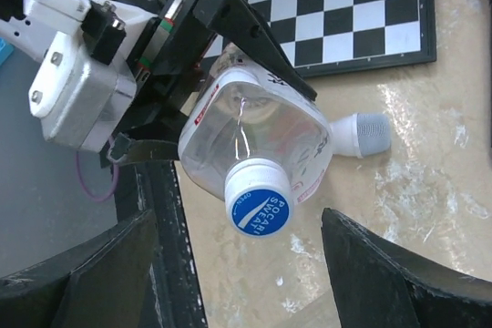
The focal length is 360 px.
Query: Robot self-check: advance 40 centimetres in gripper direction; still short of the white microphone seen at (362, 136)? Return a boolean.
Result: False
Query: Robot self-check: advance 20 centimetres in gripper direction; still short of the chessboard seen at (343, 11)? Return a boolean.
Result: True
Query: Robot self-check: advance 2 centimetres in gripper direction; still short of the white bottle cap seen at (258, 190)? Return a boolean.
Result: False
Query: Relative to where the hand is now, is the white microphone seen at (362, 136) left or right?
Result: Right
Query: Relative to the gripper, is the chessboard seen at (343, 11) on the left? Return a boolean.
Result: False
